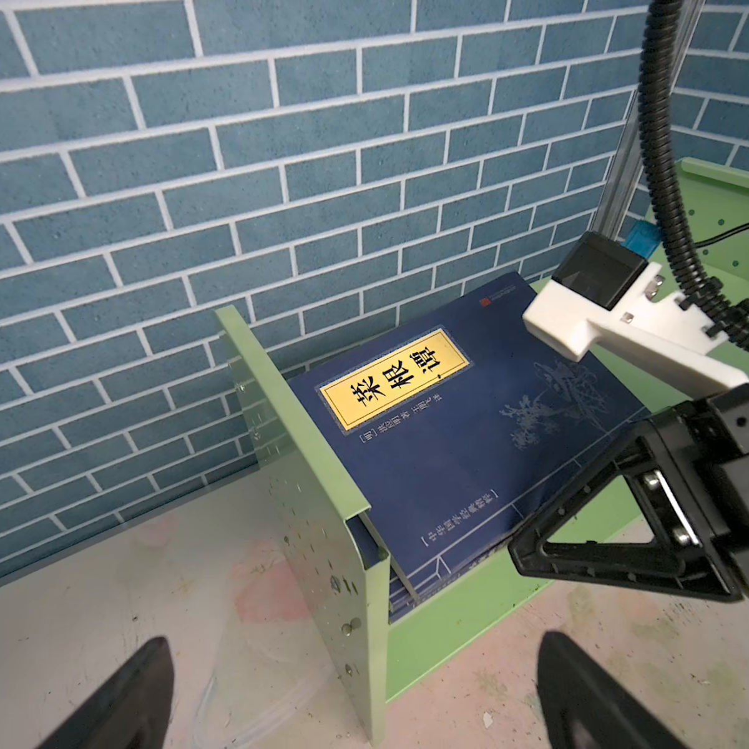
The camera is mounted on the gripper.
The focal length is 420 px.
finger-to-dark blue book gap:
0.169 meters
